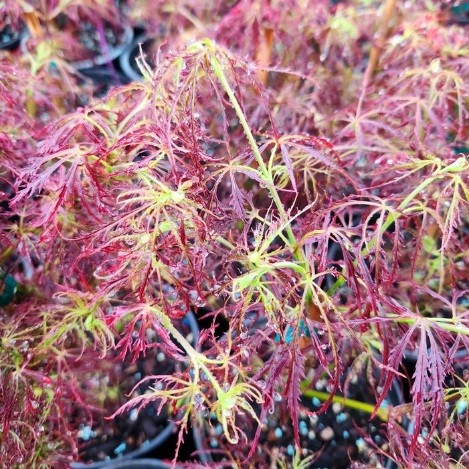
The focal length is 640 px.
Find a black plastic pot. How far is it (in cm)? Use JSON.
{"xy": [100, 57], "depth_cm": 73.1}
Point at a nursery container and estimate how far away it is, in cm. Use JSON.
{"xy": [149, 443], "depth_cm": 43.3}
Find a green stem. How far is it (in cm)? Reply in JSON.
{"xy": [254, 150], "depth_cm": 33.4}
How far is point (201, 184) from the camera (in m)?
0.33
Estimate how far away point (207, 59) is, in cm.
32.1
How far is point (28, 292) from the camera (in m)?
0.42
